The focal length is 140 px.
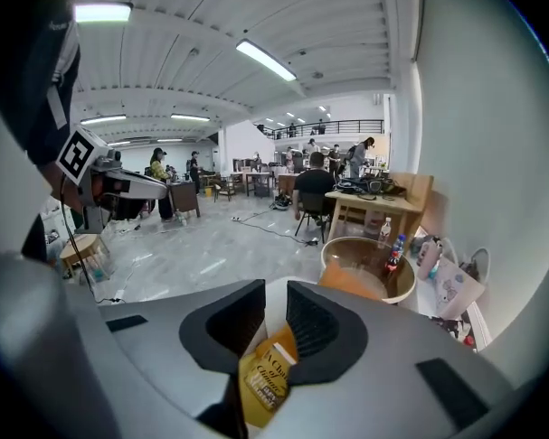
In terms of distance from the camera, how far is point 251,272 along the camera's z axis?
1275mm

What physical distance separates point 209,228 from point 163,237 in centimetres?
76.9

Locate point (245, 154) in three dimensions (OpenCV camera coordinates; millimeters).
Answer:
(-1127, -2508, 4990)

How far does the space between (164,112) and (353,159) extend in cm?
524.6

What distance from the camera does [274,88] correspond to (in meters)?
2.34

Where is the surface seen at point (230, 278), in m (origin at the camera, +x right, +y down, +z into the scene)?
(-0.407, 0.547, 1.189)

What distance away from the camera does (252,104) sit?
317.2cm

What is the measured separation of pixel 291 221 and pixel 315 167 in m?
1.10

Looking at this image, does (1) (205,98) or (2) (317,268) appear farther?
(1) (205,98)

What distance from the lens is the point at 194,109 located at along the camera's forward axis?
306.2cm

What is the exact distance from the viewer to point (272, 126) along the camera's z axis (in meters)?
5.01

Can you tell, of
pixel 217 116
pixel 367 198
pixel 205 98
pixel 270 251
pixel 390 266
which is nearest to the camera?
pixel 390 266

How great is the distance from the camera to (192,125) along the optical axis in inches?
167.10

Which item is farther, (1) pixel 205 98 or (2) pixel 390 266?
(1) pixel 205 98

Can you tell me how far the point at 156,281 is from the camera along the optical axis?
1.05m

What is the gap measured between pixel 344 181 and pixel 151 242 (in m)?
2.70

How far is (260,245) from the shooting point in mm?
1725
